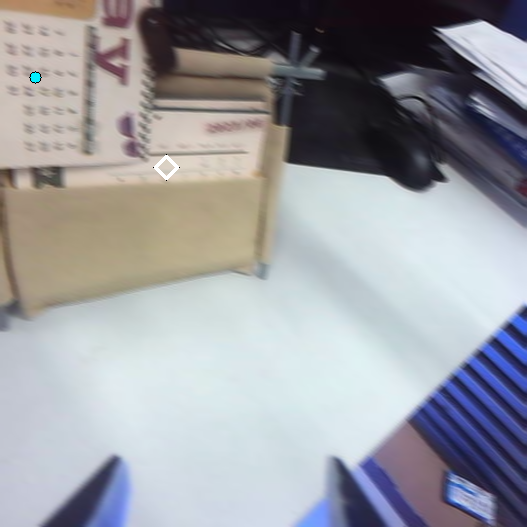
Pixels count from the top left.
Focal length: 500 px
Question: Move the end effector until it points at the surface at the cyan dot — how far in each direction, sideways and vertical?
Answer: left 10.9 cm, up 4.1 cm

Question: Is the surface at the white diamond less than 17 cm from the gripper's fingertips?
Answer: nope

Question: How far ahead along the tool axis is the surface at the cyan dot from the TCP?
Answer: about 19.3 cm

